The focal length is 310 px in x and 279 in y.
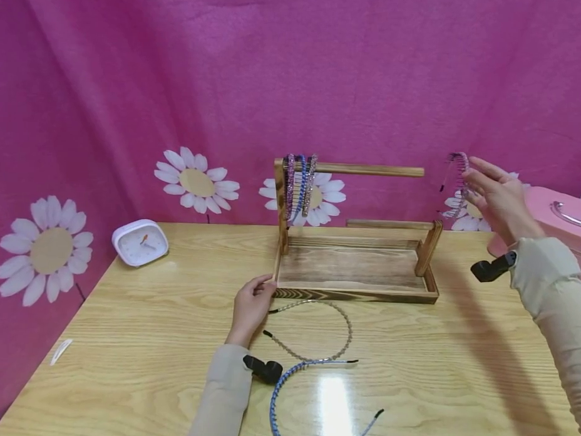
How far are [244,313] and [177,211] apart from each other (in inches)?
14.20

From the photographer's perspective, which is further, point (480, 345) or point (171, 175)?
point (171, 175)

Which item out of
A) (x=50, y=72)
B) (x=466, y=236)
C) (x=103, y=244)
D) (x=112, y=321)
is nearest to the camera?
(x=50, y=72)

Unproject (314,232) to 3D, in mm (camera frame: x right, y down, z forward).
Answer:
(55, 37, 710)

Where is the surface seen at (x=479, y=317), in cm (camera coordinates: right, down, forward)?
(33.0, 19.4, 53.5)

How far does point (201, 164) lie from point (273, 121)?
175 millimetres

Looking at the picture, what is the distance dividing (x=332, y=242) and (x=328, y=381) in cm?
29.3

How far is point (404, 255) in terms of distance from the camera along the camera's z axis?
65.5 cm

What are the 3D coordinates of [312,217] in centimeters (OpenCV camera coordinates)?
(5.1, -0.1, 72.3)

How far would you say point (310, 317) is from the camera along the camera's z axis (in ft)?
1.804

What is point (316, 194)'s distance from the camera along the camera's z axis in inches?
26.69

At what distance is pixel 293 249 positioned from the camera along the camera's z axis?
0.685 metres

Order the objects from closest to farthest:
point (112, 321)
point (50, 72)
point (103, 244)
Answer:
1. point (50, 72)
2. point (112, 321)
3. point (103, 244)

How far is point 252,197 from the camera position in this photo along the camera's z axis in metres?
0.686

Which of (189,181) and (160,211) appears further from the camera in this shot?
(160,211)

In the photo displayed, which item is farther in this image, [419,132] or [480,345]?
[419,132]

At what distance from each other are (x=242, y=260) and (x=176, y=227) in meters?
0.205

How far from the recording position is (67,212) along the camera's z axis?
20.19 inches

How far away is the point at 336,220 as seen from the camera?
720 millimetres

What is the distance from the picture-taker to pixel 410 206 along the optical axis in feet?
2.223

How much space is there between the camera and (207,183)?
2.180 feet

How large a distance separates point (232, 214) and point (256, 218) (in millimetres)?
55

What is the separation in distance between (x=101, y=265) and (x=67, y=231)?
138 mm
